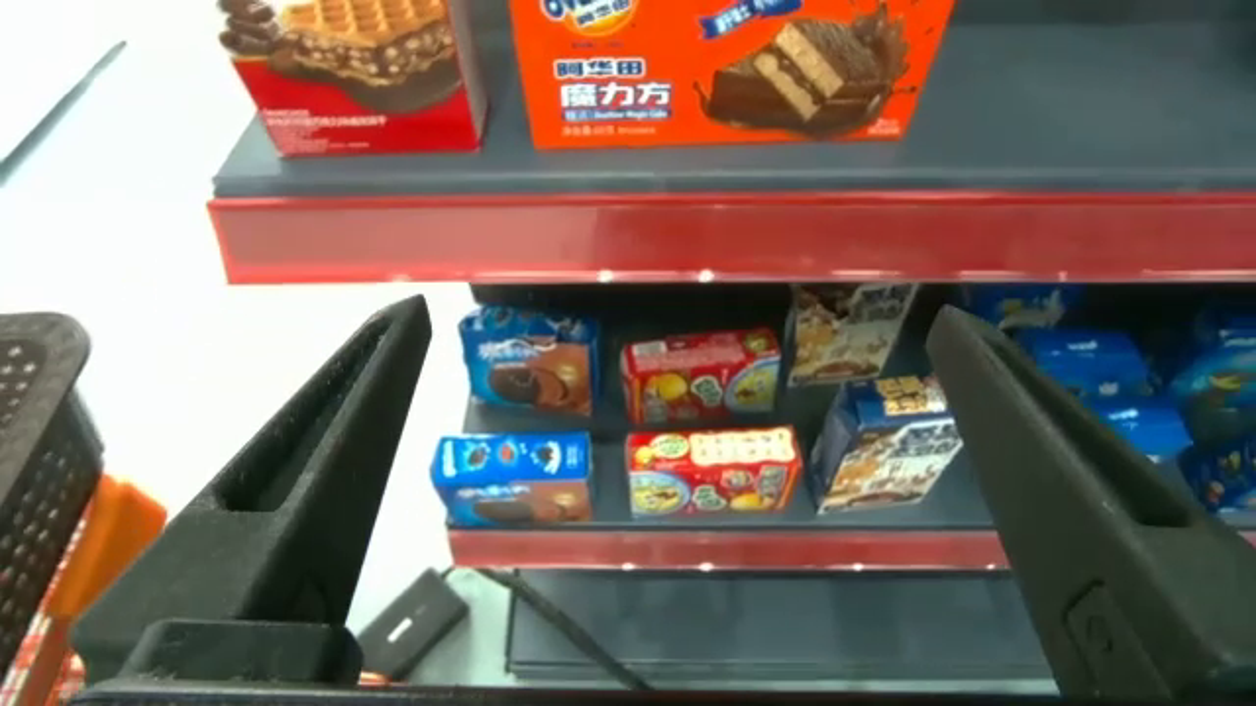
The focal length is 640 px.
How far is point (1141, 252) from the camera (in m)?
0.278
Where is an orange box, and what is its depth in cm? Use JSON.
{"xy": [652, 71], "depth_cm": 25.1}
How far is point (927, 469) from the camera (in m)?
0.540
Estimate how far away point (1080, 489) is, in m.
0.084
